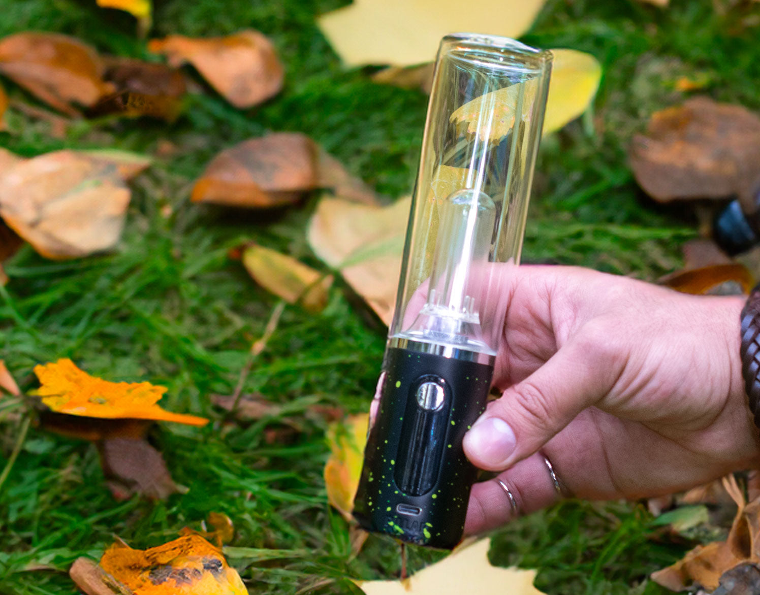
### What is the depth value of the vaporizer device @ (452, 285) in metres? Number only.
0.430

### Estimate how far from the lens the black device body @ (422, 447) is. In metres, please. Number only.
0.401

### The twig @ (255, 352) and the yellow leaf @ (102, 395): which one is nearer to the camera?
yellow leaf

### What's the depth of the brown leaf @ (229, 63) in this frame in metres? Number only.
0.603

